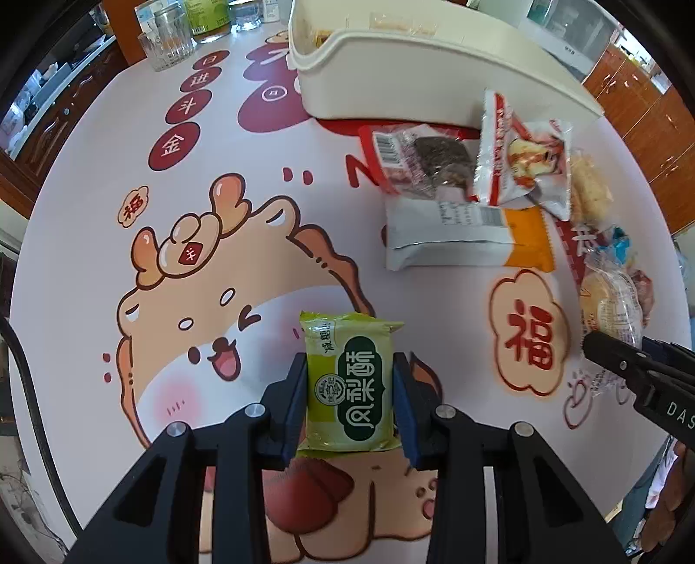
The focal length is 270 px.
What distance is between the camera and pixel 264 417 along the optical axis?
0.231 feet

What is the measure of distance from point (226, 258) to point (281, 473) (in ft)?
0.43

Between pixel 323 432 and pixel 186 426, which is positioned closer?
pixel 186 426

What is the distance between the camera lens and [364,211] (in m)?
0.16

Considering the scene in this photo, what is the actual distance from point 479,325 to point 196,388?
17.2 cm

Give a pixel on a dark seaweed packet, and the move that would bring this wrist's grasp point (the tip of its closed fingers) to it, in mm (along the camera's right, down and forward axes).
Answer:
[426, 160], offset (56, -128, 33)

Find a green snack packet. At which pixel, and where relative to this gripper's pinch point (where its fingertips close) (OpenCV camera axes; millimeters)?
(349, 382), offset (2, 0, -30)

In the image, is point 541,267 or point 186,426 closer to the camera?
point 186,426

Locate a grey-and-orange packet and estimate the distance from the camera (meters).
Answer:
(464, 234), 0.141 meters

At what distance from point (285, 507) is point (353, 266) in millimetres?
150

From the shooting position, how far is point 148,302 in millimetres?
141

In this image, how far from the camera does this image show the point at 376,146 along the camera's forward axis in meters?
0.18

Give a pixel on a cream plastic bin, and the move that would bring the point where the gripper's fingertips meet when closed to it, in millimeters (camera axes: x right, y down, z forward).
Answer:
(391,78), offset (32, -186, 10)

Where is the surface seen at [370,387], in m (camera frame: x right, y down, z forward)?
(0.010, 0.037, 0.100)

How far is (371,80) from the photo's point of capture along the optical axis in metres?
0.14

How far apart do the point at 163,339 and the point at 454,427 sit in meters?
0.16

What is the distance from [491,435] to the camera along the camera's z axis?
64mm

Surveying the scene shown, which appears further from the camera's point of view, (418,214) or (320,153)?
(320,153)

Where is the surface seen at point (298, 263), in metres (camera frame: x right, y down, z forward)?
(-0.027, -0.017, 0.152)

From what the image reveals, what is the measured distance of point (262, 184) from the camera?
166 mm

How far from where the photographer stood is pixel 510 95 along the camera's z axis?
0.462ft
